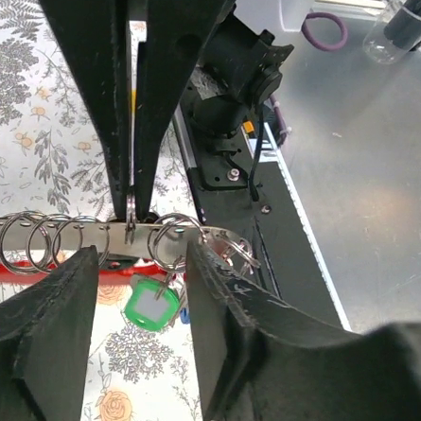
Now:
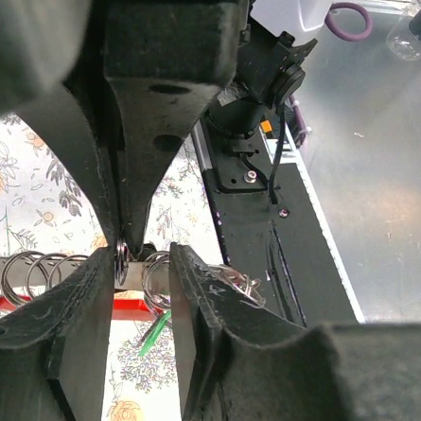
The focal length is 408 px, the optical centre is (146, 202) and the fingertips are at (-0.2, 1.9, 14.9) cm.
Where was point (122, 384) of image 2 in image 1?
[110, 375]
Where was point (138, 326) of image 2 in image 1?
[126, 320]
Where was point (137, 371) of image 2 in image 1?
[125, 362]
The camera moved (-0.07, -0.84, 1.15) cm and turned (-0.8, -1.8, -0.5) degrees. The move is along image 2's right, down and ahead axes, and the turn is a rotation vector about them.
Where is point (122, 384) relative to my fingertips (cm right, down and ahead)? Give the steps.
Same point in image 1: (110, 375)
Lens distortion: small
Corrected for the turn = (110, 375) rotated by (0.8, 1.8, 0.5) degrees = (122, 368)
Shift in y = 368 − 384 = -16 px
Pixels from centre = 368 − 202 = 166 px
Depth = (focal length × move down − pixels from centre × move ahead) / shift = (408 × (-0.84) − 166 × 1.15) / (-16) = (-342.72 − 190.9) / (-16) = -533.62 / (-16) = 33.4 cm
Right of the camera = (x − centre x) × depth / focal length = (122 − 146) × 33.4 / 408 = -2.0 cm
Down from the camera = (y − centre y) × depth / focal length = (384 − 202) × 33.4 / 408 = 14.9 cm
From the fingertips = (right, down, depth) − fingertips = (-2.0, 14.9, 33.4) − (-0.2, 1.9, 14.9) = (-1.8, 13.0, 18.5) cm
Between the fingers? no
